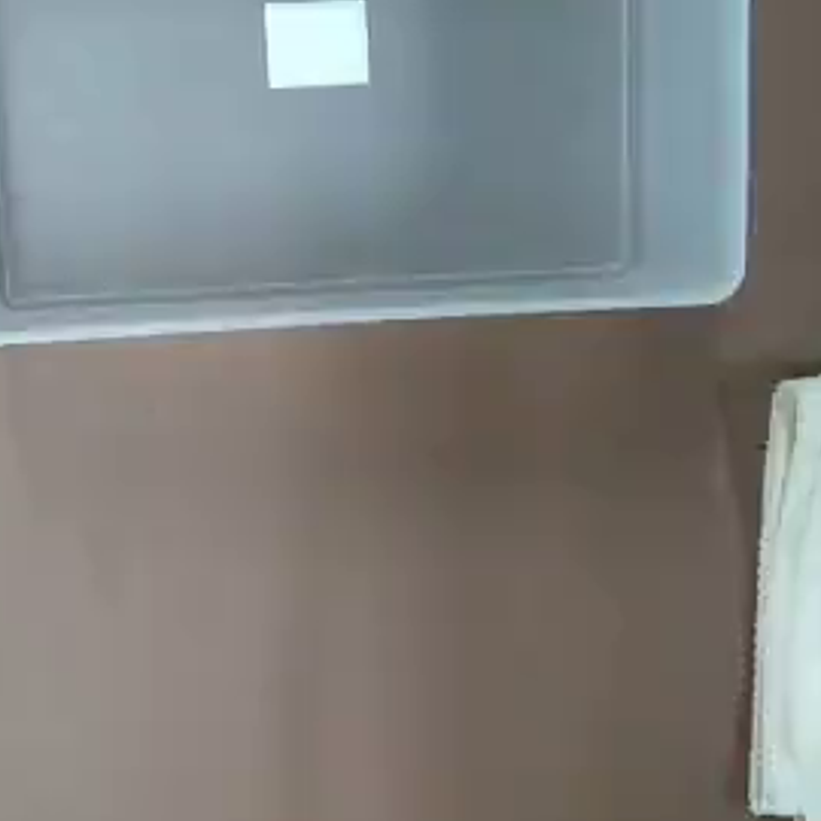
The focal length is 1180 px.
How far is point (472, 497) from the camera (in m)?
0.577
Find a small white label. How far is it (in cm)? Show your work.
Location: (314, 41)
Opposite edges: (265, 48), (365, 41)
Apparent size = sqrt((365 - 265)^2 + (48 - 41)^2) = 100 px
Physical size: about 4.5 cm
Depth = focal length * physical size / apparent size = 1180 * 4.5 / 100 = 53.1 cm
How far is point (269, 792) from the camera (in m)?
0.602
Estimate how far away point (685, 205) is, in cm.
50.2
